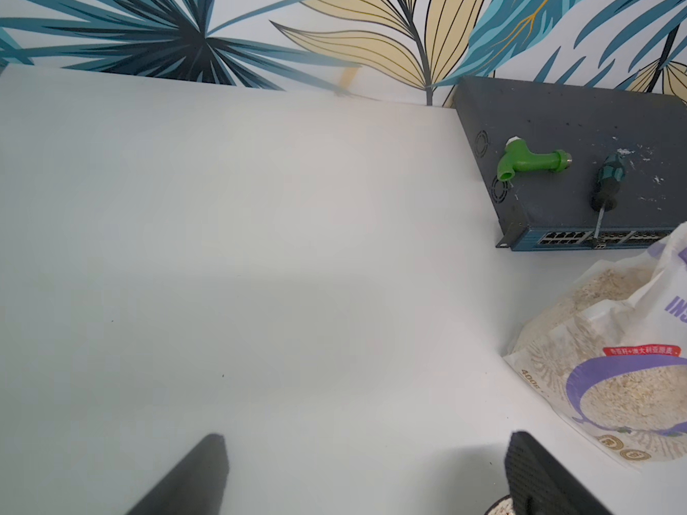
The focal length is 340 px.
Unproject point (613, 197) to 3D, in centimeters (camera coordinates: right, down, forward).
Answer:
(33.2, -7.0, 40.1)

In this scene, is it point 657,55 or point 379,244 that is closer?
point 379,244

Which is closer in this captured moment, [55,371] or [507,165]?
[55,371]

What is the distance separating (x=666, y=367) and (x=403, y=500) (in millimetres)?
217

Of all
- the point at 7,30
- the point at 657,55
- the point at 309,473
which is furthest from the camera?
the point at 657,55

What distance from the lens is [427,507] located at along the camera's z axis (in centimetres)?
28.2

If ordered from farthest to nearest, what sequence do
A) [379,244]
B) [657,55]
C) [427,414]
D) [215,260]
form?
[657,55]
[379,244]
[215,260]
[427,414]

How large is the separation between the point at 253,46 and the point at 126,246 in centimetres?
31.4

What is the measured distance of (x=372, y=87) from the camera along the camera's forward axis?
556 millimetres

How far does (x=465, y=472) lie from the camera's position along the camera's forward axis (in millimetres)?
297

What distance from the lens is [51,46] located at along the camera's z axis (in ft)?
1.582

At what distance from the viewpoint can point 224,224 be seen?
39.7cm

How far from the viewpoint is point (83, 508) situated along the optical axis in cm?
26.1

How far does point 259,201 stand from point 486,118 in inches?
13.42

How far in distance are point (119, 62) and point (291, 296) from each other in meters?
0.420

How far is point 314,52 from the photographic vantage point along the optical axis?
0.505 metres

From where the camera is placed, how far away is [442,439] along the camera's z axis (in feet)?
1.012

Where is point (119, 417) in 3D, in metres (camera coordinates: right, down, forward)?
(-0.180, 0.120, 0.292)

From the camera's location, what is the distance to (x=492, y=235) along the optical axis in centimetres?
43.5

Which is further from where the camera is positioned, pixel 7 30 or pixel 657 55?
pixel 657 55

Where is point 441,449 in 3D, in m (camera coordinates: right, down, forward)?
(0.088, 0.159, 0.305)

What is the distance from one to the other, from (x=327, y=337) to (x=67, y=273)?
0.838 feet

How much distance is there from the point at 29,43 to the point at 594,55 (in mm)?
835
